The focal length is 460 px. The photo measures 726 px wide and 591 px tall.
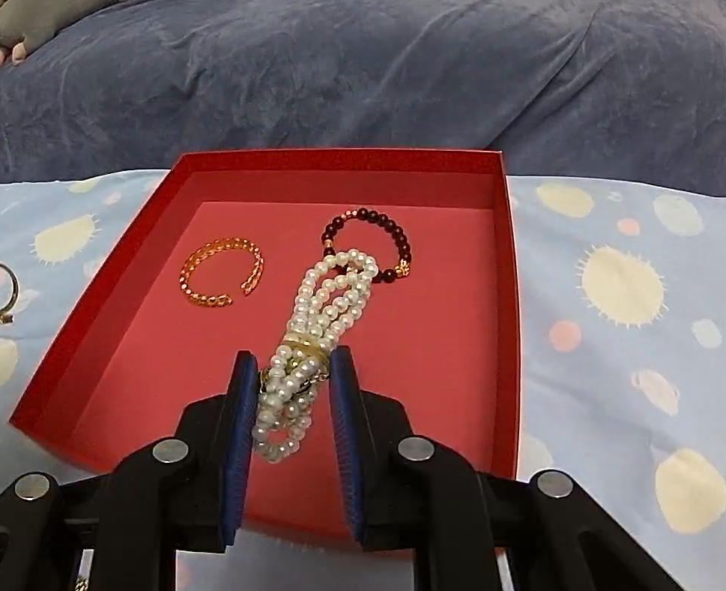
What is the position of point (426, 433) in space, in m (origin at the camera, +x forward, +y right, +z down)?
(0.224, 0.033, 0.069)

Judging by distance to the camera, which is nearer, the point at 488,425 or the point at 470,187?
the point at 488,425

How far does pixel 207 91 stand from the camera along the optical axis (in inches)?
28.99

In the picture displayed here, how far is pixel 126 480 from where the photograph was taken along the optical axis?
0.221 feet

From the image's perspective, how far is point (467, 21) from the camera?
62.8 centimetres

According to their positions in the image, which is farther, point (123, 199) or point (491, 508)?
point (123, 199)

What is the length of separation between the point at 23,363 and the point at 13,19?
3.454ft

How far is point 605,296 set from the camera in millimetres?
269

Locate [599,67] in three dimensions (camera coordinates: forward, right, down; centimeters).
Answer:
(61.5, 40.1, -35.0)

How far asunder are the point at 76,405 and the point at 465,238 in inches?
10.63

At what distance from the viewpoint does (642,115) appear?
2.080 feet

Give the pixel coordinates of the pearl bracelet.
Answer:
(316, 348)

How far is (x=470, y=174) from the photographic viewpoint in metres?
0.300

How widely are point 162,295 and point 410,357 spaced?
172mm

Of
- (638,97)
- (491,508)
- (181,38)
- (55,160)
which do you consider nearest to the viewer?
(491,508)

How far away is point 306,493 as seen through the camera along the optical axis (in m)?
0.209

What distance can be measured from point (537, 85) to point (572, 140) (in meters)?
0.109

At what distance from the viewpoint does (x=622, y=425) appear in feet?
0.689
